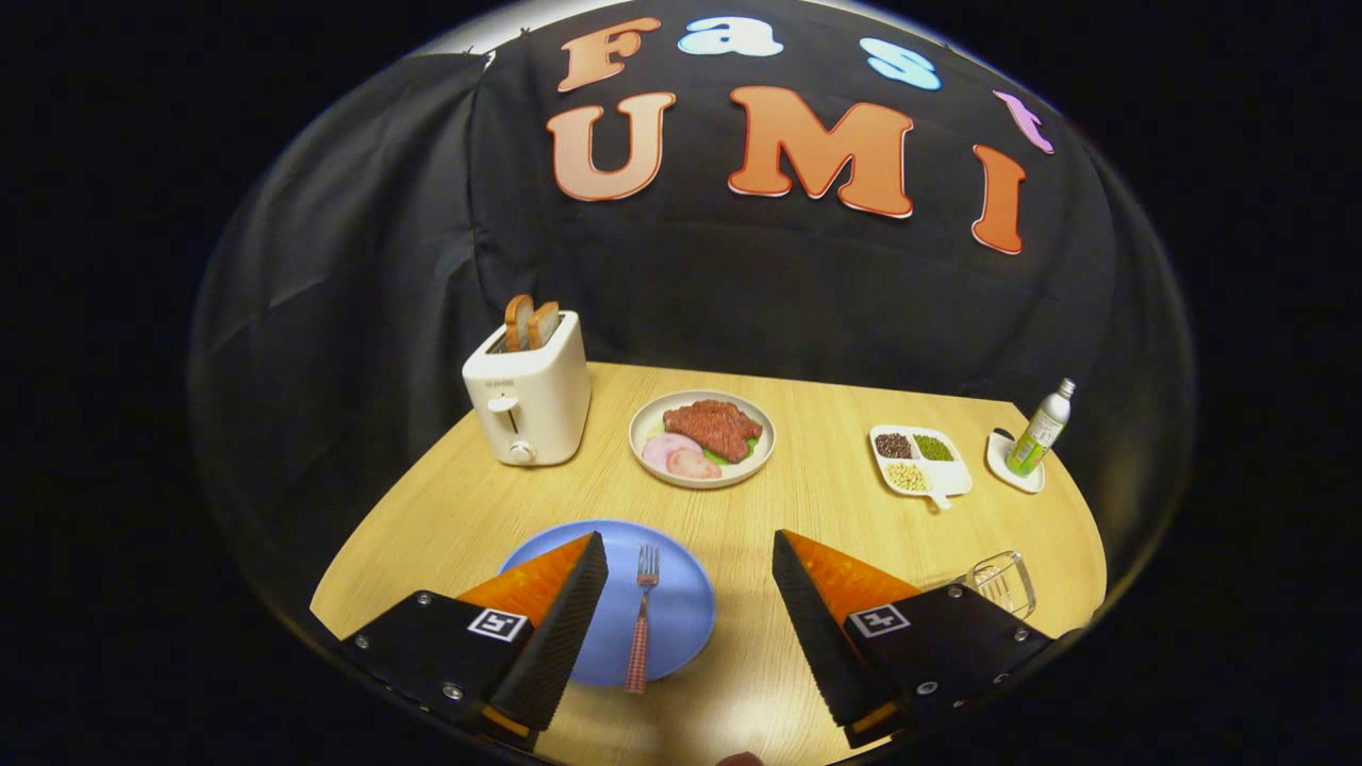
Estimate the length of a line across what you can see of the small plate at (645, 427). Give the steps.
Real size ≈ 20.7 cm
Edge pixels: (629, 439), (775, 439)
Size in the image = 775 - 629 = 146 px
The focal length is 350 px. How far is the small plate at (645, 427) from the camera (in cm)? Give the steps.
Depth = focal length * real size / size in the image = 350 * 20.7 / 146 = 49.6 cm
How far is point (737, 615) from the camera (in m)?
0.264
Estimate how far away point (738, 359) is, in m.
0.799
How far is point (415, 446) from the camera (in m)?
0.755
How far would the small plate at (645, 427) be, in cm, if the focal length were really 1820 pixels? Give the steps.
Depth = focal length * real size / size in the image = 1820 * 20.7 / 146 = 258.0 cm
